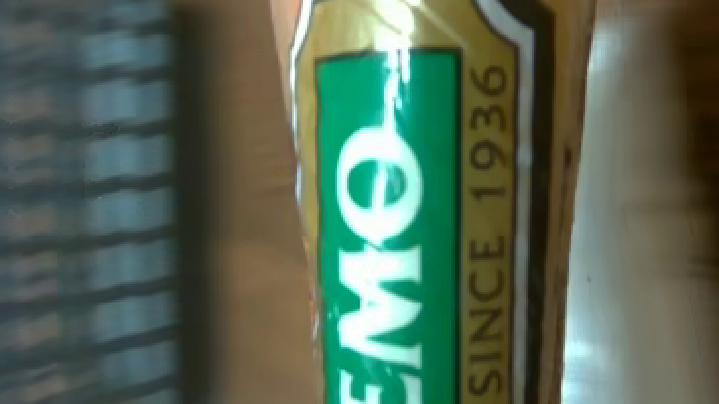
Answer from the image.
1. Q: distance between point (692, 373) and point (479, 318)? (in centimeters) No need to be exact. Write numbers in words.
thirteen centimetres
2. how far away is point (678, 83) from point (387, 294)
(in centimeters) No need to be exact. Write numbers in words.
thirteen centimetres
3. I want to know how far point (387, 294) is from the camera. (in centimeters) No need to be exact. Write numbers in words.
six centimetres
